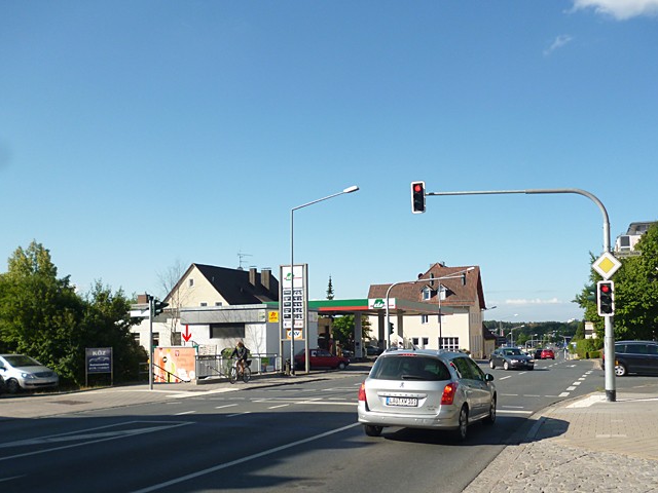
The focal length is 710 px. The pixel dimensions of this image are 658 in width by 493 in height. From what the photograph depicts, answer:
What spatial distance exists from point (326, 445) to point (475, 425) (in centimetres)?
399

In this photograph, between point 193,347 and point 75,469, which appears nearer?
point 75,469

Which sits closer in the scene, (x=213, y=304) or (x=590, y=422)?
(x=590, y=422)

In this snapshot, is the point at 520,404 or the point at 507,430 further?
the point at 520,404

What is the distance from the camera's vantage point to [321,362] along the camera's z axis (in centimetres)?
4463

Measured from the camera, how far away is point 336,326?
7868cm

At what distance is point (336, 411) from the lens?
17.6 metres

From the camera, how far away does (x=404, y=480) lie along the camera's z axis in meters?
8.86

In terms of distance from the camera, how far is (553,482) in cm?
842

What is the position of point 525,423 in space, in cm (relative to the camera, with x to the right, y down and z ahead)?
(412, 371, 1488)

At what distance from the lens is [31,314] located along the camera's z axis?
33613mm

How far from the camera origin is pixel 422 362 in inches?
481

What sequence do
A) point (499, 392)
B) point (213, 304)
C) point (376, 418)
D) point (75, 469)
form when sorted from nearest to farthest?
point (75, 469), point (376, 418), point (499, 392), point (213, 304)

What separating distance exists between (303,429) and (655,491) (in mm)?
7453

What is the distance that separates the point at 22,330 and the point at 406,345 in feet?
142

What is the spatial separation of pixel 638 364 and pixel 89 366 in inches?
948

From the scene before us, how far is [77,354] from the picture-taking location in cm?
3347

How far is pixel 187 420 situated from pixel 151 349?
11514 millimetres

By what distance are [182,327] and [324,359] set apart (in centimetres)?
1385

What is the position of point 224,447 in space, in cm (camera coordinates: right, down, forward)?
(-172, 331, 1171)

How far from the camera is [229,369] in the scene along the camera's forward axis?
32276mm

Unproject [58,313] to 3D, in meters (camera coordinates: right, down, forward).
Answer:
(-12.76, 3.17, 33.61)

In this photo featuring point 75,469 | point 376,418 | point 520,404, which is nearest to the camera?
point 75,469
